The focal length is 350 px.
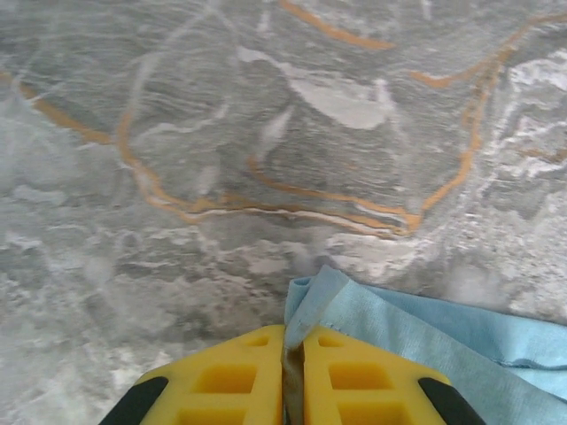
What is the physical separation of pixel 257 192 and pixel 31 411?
0.09 metres

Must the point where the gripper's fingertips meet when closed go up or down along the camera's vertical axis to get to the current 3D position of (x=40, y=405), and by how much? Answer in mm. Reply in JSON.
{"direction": "down", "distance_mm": 21}

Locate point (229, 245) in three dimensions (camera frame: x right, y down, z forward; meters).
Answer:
(-0.016, 0.009, 0.096)

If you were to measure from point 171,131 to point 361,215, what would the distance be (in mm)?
56

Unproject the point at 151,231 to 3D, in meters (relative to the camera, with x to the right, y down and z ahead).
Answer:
(-0.037, 0.005, 0.094)

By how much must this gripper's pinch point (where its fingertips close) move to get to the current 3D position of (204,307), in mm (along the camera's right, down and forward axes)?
(-25, -8, 5)

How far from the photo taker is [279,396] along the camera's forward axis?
0.204 ft

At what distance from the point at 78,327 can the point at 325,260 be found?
0.07 metres

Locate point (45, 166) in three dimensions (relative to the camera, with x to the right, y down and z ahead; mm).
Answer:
(-64, -12, 91)

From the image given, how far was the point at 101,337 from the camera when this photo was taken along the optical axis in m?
0.10

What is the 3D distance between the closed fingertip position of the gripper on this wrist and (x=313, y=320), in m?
0.01

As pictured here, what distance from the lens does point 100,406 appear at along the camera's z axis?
10.0 centimetres

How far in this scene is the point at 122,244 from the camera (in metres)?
0.09

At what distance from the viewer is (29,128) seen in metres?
0.09

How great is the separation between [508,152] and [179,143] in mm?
90

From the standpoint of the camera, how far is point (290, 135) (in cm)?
9.3

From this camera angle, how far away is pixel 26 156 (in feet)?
0.30

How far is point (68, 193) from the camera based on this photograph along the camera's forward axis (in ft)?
0.30

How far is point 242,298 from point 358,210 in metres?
0.04

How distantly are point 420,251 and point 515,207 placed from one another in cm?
3.0

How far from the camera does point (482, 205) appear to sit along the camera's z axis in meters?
0.10

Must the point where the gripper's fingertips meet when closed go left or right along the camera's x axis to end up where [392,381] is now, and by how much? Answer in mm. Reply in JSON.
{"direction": "right", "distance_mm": 18}
